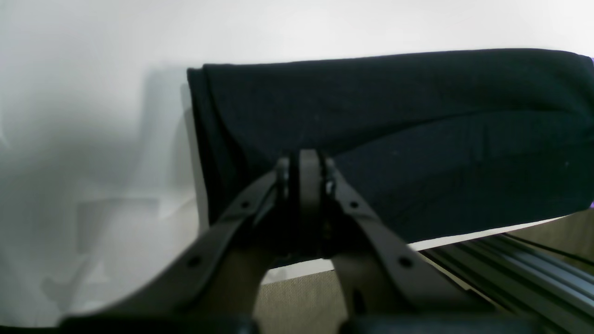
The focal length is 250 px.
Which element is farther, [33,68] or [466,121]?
[466,121]

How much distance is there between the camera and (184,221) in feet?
0.634

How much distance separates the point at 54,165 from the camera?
166mm

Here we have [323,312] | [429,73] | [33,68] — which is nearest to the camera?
[33,68]

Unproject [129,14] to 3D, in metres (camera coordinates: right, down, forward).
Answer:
(-0.112, -0.101, 0.161)

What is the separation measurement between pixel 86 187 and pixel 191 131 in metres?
0.081

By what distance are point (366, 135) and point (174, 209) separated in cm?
16.0

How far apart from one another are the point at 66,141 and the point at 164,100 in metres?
0.068

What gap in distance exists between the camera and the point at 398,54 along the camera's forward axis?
218 mm

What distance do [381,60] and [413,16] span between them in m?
0.042

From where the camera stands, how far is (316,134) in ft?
0.627

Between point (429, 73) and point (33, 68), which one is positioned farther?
point (429, 73)

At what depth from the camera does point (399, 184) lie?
0.211 metres

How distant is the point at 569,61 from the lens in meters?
0.263

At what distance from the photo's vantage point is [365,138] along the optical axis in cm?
20.3

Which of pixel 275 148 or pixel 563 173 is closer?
pixel 275 148

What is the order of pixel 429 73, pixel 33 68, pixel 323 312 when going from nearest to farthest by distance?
pixel 33 68 < pixel 429 73 < pixel 323 312

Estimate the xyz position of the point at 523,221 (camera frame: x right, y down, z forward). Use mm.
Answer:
(235, 55, 265)

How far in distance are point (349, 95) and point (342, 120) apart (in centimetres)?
2.2

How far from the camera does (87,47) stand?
0.159 m

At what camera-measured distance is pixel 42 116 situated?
0.159m

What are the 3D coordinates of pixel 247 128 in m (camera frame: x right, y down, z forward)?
(-0.042, -0.032, 0.193)

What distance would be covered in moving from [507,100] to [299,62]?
0.688 feet
